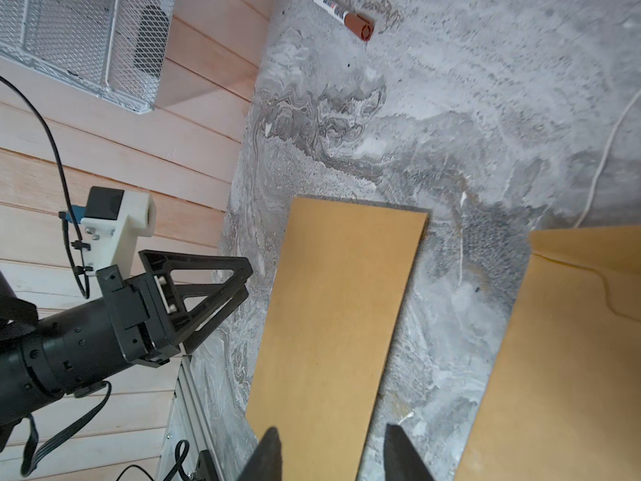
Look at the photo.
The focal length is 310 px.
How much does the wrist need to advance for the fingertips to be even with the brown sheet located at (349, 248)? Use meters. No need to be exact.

~0.16m.

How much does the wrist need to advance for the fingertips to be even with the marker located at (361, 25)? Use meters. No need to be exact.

~0.26m.

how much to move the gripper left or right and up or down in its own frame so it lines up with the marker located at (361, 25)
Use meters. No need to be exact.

Right: 0.02m, up: 0.15m.

